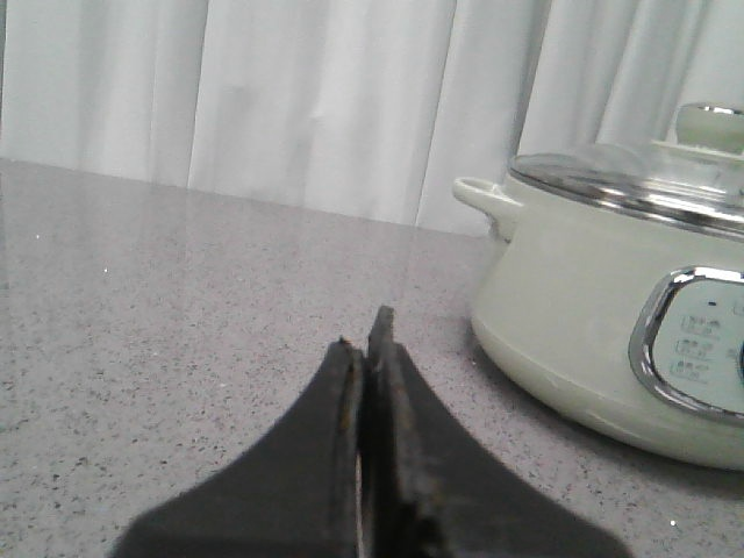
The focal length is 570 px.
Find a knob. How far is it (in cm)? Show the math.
Location: (709, 127)
Endpoints: (706, 148), (714, 104)
Span in pixels = √((714 - 706)² + (148 - 104)²) = 45 px
True span ≈ 2.6 cm
Distance = focal length × true span / span in pixels = 570 × 2.6 / 45 = 32.9 cm
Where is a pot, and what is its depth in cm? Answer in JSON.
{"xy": [616, 315], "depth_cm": 29.6}
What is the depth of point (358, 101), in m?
0.74
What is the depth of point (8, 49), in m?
0.71
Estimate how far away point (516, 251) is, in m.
0.35
